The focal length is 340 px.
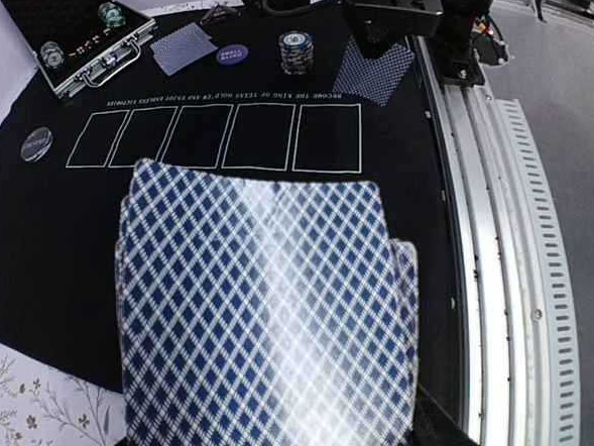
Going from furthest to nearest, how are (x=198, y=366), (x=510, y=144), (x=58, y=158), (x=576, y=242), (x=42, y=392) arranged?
(x=58, y=158) → (x=510, y=144) → (x=576, y=242) → (x=42, y=392) → (x=198, y=366)

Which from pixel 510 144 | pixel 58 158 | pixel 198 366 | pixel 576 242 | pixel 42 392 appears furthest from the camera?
pixel 58 158

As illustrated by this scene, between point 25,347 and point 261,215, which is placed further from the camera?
point 25,347

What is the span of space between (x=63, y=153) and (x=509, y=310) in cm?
56.7

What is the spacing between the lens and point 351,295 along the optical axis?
0.242ft

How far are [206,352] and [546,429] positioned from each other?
13.19 inches

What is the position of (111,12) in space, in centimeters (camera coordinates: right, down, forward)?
(-36.1, -40.7, 51.4)

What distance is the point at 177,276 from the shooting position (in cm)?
6.4

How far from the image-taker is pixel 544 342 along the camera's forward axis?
254 mm

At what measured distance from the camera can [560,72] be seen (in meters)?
0.408

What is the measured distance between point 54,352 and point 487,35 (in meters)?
0.728

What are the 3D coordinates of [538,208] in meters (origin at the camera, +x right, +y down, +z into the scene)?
(0.264, -0.015, 0.313)

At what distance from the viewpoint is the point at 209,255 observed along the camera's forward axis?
6.8cm

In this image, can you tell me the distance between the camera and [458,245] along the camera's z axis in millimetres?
306

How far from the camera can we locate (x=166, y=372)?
57mm

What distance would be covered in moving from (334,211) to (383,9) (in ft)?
0.577

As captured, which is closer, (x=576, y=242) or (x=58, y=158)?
(x=576, y=242)

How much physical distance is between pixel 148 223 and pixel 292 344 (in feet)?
0.124

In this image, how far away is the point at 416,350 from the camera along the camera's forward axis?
0.241ft

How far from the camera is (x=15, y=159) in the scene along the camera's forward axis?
405 mm

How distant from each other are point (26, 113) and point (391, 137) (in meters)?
0.594

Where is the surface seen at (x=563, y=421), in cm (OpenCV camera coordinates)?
(25.0, 18.8, 21.8)

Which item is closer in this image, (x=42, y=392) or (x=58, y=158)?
(x=42, y=392)
